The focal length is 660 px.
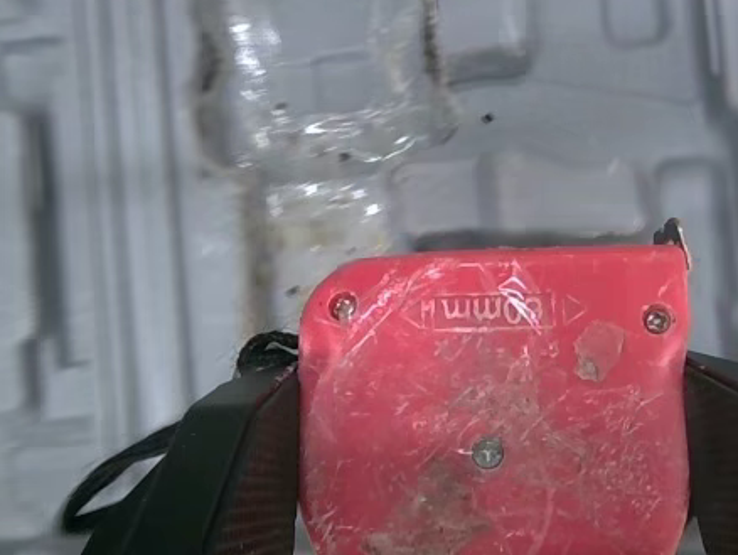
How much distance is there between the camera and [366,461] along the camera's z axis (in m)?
0.090

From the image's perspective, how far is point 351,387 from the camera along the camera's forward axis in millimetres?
93

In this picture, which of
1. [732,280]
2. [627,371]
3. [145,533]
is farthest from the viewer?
[732,280]

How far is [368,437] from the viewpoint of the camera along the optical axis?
9.1 cm

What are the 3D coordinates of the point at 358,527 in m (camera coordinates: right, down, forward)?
(-0.001, 0.034, 0.089)

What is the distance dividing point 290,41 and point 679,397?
0.109m

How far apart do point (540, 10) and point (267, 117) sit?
6.2 centimetres

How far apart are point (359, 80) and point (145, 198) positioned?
0.168 ft

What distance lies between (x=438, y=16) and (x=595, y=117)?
39 mm

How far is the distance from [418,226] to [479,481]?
6.4cm

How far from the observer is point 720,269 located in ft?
0.425

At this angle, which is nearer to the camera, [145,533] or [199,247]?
[145,533]

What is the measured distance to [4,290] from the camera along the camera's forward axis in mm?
144

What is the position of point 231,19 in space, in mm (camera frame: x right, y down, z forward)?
(-30, -56, 150)

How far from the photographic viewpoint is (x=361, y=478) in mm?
90

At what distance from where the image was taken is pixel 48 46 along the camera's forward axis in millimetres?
150

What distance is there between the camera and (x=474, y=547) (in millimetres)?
85

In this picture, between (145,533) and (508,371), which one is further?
(508,371)

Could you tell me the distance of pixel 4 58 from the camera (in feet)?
0.502

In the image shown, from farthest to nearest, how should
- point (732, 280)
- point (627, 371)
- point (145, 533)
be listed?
point (732, 280)
point (627, 371)
point (145, 533)

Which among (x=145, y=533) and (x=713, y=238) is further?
(x=713, y=238)

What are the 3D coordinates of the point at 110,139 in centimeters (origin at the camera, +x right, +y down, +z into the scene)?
(-5.3, -2.8, 14.1)

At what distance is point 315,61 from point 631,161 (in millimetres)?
70
